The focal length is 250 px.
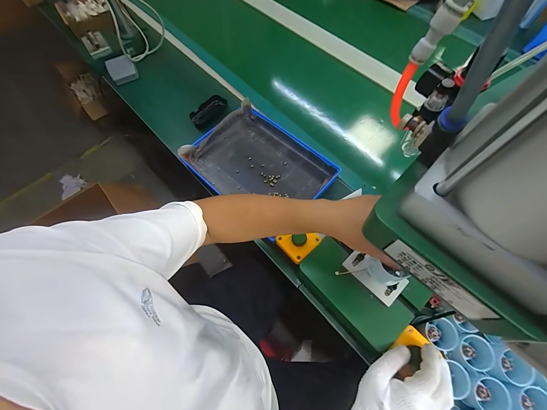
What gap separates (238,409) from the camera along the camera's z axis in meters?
0.35

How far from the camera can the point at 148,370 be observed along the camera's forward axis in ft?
0.78

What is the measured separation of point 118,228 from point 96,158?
1.61m

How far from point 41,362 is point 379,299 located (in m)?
0.43

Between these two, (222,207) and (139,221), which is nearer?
(139,221)

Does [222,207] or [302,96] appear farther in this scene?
[302,96]

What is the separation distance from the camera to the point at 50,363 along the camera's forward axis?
0.18m

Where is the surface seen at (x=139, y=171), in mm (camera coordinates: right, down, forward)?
(-828, -207, 1554)

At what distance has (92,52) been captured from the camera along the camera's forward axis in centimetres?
77.9

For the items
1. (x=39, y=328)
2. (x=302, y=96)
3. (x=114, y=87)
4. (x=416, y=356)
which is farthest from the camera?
(x=302, y=96)

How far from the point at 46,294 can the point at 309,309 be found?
42.44 inches

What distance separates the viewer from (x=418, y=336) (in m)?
0.41

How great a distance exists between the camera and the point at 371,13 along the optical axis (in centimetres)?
120.9

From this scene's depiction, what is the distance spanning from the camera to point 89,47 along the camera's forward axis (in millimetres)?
801

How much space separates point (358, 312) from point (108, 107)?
5.783ft

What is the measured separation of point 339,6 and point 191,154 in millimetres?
1164

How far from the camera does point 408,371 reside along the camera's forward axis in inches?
14.72

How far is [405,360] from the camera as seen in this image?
372 millimetres

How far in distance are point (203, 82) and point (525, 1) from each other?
84.5 centimetres

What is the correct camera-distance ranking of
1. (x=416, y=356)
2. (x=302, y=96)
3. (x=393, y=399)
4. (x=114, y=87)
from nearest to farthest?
(x=393, y=399) → (x=416, y=356) → (x=114, y=87) → (x=302, y=96)

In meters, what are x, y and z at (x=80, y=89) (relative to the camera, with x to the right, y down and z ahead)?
(-1.201, -0.715, 1.568)

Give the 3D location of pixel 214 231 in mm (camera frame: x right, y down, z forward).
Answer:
(-95, 44, 410)

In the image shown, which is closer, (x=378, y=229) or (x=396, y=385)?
(x=378, y=229)
